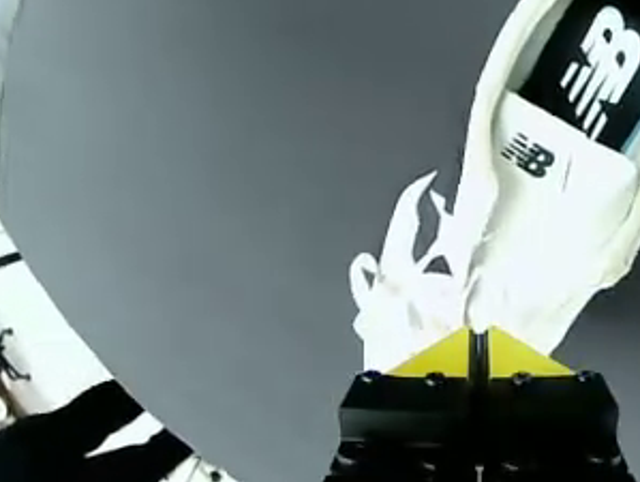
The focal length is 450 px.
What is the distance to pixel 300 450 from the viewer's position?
1.234 ft

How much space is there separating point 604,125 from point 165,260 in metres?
0.346

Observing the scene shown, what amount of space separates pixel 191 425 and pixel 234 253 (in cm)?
23.5

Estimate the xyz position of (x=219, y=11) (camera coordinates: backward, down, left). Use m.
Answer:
(-0.287, -0.153, 0.082)

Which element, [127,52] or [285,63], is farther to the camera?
[127,52]

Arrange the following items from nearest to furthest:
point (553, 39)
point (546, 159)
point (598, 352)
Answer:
point (546, 159)
point (553, 39)
point (598, 352)

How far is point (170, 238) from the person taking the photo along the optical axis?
14.53 inches

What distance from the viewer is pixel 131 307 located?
0.433 metres

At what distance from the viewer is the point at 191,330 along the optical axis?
0.391 m

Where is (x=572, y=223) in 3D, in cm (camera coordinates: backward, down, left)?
(-12.7, -0.4, -8.0)

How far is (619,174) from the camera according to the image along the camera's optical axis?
0.116m

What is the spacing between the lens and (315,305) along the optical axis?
0.312m

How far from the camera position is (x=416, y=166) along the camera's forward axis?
0.248 m

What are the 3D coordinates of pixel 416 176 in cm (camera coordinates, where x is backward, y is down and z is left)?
(-25.0, -3.7, -5.5)

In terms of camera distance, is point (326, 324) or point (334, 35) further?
point (326, 324)

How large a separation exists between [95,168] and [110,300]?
0.452ft

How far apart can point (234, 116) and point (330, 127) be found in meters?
0.077

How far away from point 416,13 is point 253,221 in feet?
0.575

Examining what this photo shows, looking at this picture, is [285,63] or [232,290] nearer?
[285,63]

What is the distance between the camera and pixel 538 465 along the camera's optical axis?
0.064 meters

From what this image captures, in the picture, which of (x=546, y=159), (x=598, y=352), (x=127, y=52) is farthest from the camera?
(x=127, y=52)

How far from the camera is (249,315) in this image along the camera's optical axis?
0.347 meters

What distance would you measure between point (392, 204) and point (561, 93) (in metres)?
0.120
